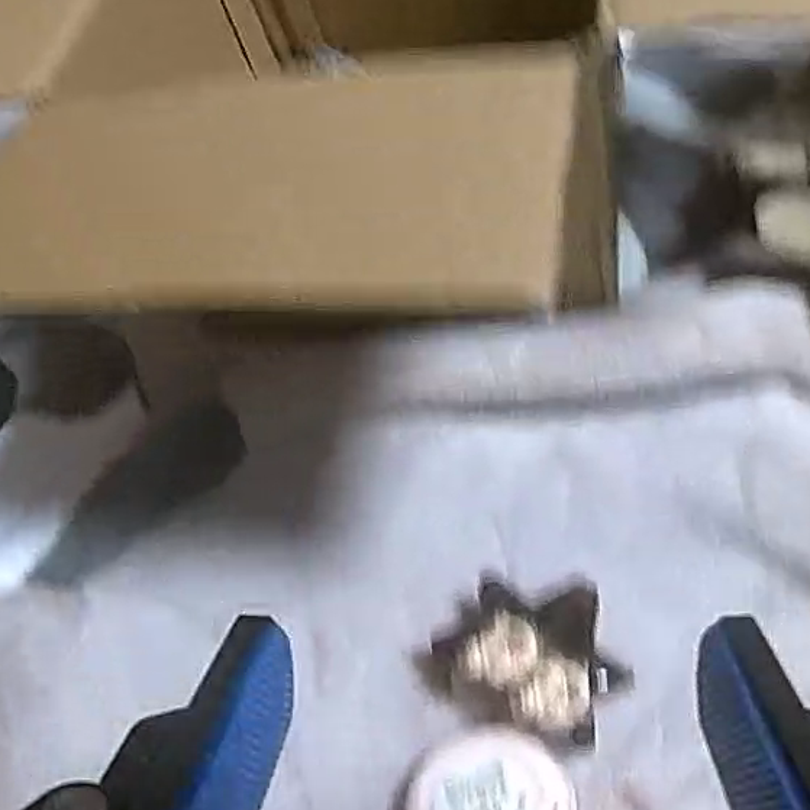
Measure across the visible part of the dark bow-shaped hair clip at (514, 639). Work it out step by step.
True size ≈ 5.7 cm
Edge pixels: (460, 604), (606, 699)
Size in the image = √((606 - 460)² + (699 - 604)²) = 174 px
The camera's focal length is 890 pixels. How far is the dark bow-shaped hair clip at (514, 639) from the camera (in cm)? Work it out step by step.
Distance from the camera = focal length × true size / size in the image = 890 × 5.7 / 174 = 29.2 cm
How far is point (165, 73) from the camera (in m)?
0.310
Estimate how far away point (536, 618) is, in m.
0.286
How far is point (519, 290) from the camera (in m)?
0.168
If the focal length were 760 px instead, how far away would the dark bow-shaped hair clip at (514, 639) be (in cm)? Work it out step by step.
Distance from the camera = focal length × true size / size in the image = 760 × 5.7 / 174 = 24.9 cm
